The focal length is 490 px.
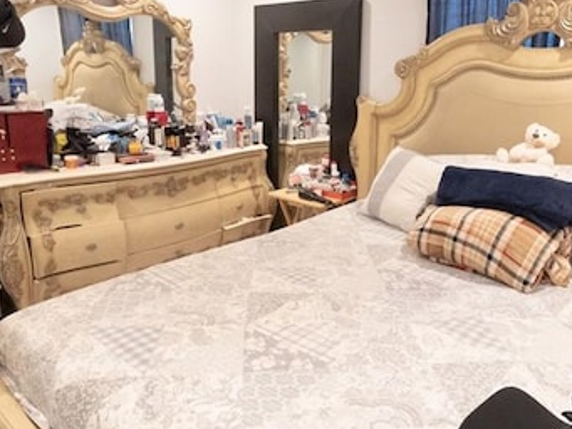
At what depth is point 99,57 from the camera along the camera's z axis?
10.1 feet

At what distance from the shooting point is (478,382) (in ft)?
3.63

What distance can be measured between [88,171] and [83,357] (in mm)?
1648

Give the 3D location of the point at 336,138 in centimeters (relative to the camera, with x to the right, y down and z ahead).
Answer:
(34, -51, 324)

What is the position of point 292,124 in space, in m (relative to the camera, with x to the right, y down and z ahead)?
(0.06, -0.66, 3.55)

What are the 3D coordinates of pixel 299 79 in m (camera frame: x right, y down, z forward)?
(0.10, -0.95, 3.41)

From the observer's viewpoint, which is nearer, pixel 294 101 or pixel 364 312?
pixel 364 312

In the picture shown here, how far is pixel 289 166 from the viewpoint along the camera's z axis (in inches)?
144

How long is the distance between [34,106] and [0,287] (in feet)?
3.04

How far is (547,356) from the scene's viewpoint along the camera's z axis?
1210 millimetres

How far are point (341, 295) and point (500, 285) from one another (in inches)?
21.9

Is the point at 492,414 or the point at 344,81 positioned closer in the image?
the point at 492,414

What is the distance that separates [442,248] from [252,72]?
2427 millimetres

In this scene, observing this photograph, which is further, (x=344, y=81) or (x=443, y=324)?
(x=344, y=81)

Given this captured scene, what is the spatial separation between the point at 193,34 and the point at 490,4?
2078 millimetres

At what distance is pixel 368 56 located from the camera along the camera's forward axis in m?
3.00

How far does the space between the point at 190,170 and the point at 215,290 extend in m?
1.61

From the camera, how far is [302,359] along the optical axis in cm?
120

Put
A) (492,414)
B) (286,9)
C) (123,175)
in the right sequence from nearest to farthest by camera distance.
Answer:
(492,414)
(123,175)
(286,9)

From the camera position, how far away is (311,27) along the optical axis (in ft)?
10.5

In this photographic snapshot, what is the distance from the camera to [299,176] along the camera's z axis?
3.28 m

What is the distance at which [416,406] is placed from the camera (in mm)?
1034

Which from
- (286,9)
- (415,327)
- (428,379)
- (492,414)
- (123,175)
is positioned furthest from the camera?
(286,9)
